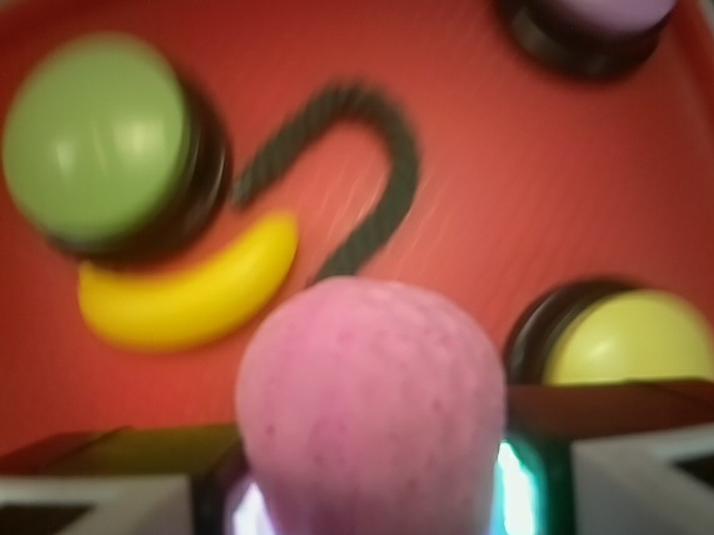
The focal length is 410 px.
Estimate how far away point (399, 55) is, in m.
0.194
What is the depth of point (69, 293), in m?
0.179
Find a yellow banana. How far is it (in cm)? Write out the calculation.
Pixel: (188, 290)
Opposite edges: (83, 320), (292, 264)
Span in pixels = √((292 − 83)² + (320 − 264)²) = 216 px
Real span ≈ 9.2 cm
Distance = focal length × real span ÷ span in pixels = 410 × 9.2 ÷ 216 = 17.5 cm
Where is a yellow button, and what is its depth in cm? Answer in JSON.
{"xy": [633, 338], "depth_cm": 15.3}
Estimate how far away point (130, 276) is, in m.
0.177
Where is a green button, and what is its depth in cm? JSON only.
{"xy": [99, 134], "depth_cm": 14.7}
